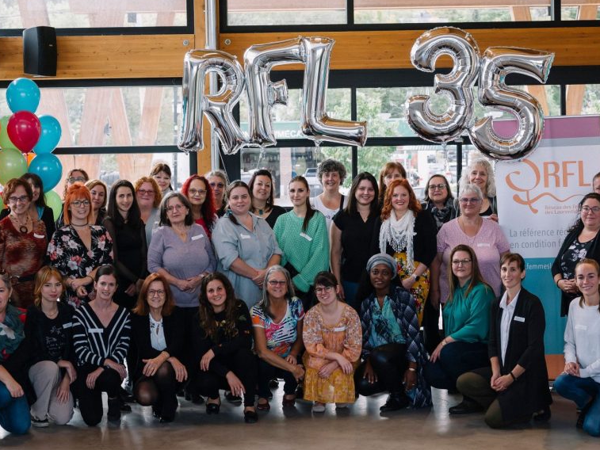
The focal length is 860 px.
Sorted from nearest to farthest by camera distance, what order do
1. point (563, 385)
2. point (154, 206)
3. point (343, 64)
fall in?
1. point (563, 385)
2. point (154, 206)
3. point (343, 64)

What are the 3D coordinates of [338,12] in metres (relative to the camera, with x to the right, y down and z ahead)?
(0.39, -2.16, 8.73)

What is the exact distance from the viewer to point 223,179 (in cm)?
633

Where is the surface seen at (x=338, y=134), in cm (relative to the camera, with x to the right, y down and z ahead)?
(24, -56, 532)

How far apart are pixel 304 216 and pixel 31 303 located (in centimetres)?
181

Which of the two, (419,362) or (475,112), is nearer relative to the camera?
(419,362)

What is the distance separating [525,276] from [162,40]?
15.1 feet

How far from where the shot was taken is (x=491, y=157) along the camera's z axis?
5.52 metres

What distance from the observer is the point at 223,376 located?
17.2 ft

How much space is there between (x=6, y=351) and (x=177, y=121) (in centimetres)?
417

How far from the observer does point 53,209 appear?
7.32 m

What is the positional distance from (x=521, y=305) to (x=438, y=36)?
1.72 metres

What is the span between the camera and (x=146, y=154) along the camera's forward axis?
8.76 metres

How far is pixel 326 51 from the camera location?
526 cm

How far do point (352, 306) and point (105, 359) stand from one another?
1589 millimetres

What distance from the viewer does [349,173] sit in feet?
29.2

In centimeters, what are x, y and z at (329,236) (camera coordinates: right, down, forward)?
(19, 8, 572)

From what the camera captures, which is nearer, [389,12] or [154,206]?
[154,206]

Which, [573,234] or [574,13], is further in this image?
[574,13]

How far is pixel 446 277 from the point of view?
554 centimetres

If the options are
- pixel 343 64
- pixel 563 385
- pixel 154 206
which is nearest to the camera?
pixel 563 385

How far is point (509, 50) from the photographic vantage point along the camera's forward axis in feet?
17.7

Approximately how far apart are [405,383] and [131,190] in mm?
2161
